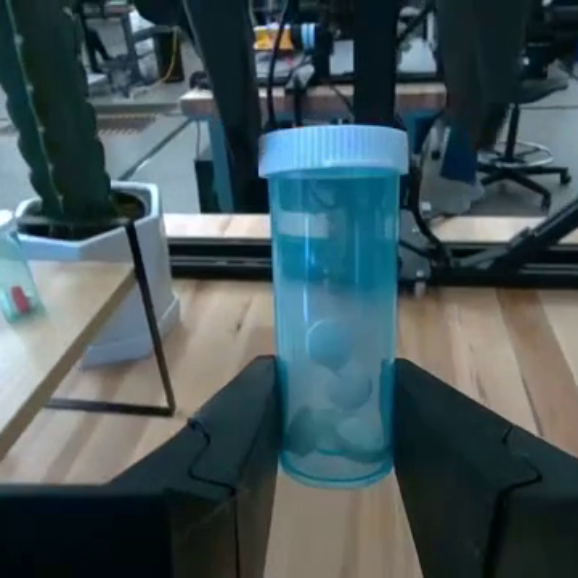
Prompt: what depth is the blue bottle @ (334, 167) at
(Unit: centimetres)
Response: 8.7

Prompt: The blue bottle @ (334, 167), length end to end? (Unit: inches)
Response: 2.5

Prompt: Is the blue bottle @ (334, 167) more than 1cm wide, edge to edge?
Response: Yep.

